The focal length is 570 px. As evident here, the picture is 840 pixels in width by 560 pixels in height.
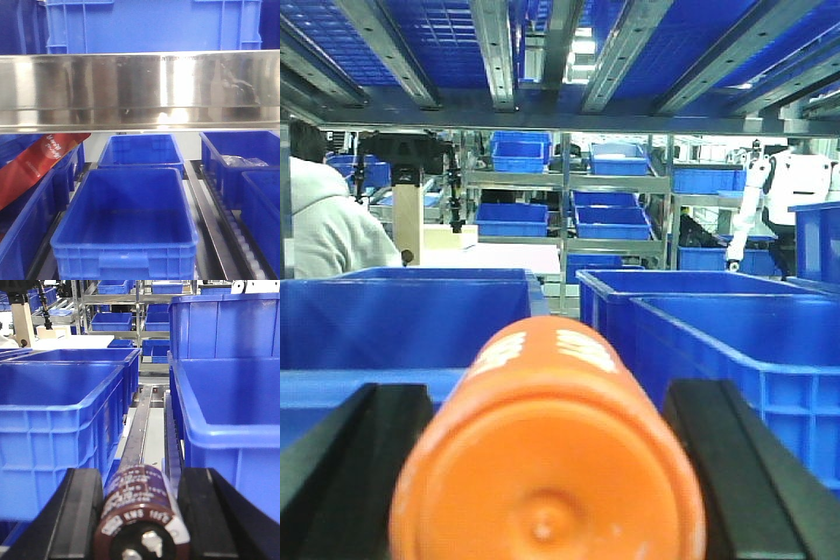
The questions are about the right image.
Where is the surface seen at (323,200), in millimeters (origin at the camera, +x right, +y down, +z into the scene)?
(-622, -208, 1491)

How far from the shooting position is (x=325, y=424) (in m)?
0.098

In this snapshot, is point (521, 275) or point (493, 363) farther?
point (521, 275)

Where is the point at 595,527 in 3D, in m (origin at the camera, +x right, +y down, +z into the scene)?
(0.005, 0.034, 0.082)

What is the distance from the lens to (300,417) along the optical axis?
0.320 m

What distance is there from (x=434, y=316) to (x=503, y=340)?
2.127 ft

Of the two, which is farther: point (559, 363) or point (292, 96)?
point (292, 96)

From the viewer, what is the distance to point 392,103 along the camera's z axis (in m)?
1.064

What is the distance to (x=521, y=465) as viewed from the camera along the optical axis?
83mm

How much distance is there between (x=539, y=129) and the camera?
3.615 feet

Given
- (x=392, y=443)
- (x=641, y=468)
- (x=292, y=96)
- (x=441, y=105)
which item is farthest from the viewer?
(x=441, y=105)

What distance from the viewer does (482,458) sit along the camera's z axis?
8.2cm

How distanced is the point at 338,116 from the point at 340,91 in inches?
3.84

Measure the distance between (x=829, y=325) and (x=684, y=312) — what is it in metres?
0.198

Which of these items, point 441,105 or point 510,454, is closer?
point 510,454

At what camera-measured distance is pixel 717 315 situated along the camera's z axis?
2.598 ft

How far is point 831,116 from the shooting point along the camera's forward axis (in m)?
1.123

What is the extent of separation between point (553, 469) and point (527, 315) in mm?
684

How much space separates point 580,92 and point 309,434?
105.6 cm

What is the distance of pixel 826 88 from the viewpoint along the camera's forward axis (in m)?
1.041

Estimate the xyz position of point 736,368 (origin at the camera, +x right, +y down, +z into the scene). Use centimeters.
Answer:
(12.6, 6.3, 41.8)

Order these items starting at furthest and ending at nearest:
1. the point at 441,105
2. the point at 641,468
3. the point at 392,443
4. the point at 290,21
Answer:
the point at 441,105, the point at 290,21, the point at 392,443, the point at 641,468

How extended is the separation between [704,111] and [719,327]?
499 mm
